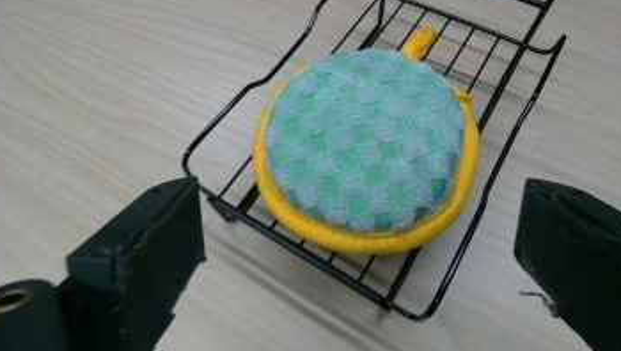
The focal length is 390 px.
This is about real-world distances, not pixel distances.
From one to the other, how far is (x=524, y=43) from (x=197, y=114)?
236 millimetres

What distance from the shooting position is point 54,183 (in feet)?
0.888

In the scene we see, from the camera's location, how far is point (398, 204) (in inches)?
6.89

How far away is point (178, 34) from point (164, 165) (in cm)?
12.6

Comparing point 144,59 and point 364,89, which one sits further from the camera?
point 144,59

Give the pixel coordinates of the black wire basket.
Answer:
(517, 93)

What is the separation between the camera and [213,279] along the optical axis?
0.232m

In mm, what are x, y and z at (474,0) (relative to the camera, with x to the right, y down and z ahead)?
(140, -149, 320)

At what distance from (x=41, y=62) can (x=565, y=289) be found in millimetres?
386

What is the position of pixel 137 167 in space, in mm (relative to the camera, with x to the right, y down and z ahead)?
(-119, -6, 271)

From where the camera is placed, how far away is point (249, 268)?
0.764ft

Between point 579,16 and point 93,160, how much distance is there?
0.392 metres

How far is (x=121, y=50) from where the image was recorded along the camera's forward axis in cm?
32.3

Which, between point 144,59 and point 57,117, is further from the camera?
point 144,59

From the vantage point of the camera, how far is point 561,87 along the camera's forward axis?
27.5 centimetres

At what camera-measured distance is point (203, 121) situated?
0.285 meters

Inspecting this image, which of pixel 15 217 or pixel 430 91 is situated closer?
pixel 430 91

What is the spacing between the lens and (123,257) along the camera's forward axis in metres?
0.065
